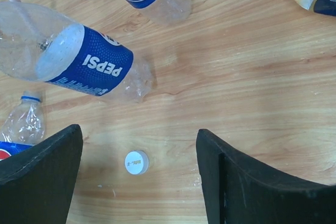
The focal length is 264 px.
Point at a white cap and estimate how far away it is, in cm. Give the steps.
Location: (136, 162)
Endpoints: (124, 162), (148, 162)
Span in pixels = 148 − 124 = 24 px
Physical span ≈ 3.2 cm
Depth = focal length × physical span ÷ span in pixels = 264 × 3.2 ÷ 24 = 35.2 cm
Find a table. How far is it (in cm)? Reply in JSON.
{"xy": [290, 108], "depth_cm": 26.2}
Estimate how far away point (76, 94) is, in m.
0.420
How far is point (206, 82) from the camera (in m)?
0.312
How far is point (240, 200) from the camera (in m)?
0.075
